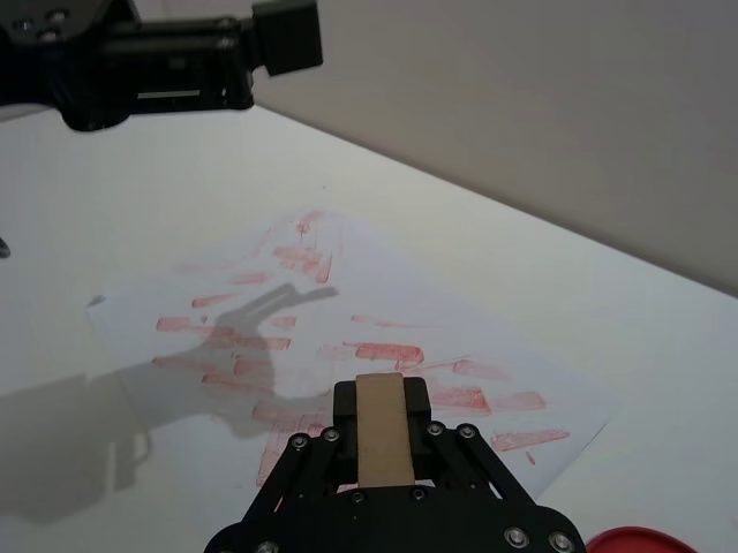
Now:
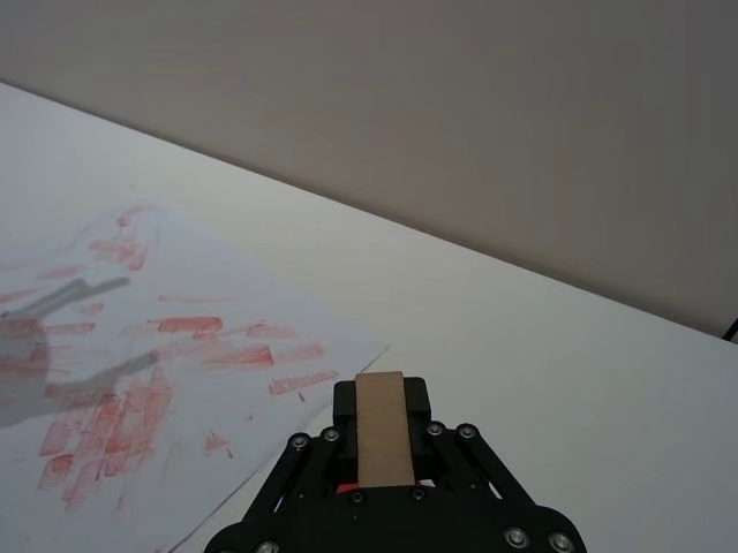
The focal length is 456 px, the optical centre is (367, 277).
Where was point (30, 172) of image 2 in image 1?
[210, 170]
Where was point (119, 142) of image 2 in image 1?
[288, 142]
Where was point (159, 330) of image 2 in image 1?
[357, 355]
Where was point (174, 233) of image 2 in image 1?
[356, 244]
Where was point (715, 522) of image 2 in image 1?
out of view
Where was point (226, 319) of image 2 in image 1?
[427, 350]
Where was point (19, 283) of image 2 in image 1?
[213, 287]
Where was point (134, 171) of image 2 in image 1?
[307, 173]
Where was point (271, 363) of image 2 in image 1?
[487, 410]
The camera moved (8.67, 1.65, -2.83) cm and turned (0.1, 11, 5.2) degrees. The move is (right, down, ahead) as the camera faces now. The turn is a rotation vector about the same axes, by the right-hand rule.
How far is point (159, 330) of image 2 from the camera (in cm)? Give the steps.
Match in image 1: (357, 355)
Lens distortion: small
Corrected for the turn = (357, 355) rotated by (-0.1, -11, -5.2) degrees = (275, 362)
Shift in x = 275 - 159 = 116 px
Pixels from centre = 275 - 367 = -92 px
Depth = (focal length * move right - pixels from centre * move ahead) / shift = (456 * 8.67 - (-92) * (-2.83)) / 116 = (3953.52 - 260.36) / 116 = 3693.16 / 116 = 31.8 cm
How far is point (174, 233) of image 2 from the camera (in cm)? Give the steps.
Match in image 1: (356, 244)
Lens distortion: small
Corrected for the turn = (356, 244) rotated by (-0.1, -11, -5.2) degrees = (264, 249)
Shift in x = 264 - 174 = 90 px
Pixels from centre = 264 - 367 = -103 px
Depth = (focal length * move right - pixels from centre * move ahead) / shift = (456 * 8.67 - (-103) * (-2.83)) / 90 = (3953.52 - 291.49) / 90 = 3662.03 / 90 = 40.7 cm
